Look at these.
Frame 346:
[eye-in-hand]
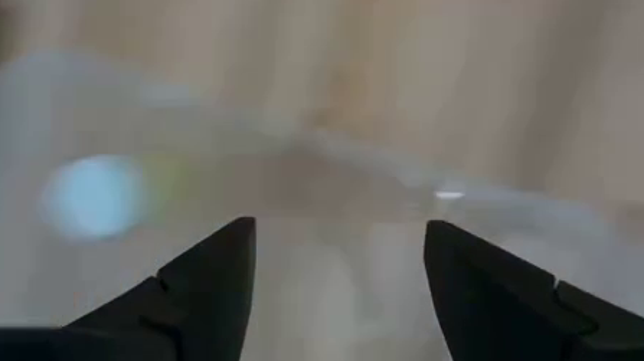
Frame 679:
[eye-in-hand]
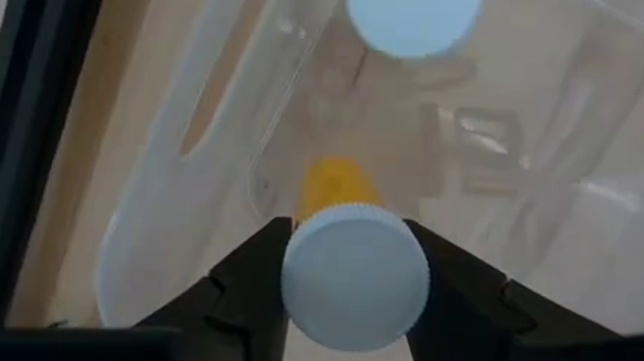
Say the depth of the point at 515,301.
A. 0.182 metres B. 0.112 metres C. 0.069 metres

C.

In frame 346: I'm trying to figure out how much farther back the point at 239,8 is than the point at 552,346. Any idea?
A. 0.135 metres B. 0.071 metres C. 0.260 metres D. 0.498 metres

A.

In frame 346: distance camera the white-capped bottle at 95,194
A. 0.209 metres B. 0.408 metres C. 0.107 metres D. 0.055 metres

A.

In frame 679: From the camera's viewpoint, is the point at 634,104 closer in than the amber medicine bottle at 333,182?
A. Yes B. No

B.

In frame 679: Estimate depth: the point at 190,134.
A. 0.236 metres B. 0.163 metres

B.

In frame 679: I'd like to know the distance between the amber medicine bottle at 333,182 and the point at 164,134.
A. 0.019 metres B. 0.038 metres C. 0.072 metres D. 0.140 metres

C.

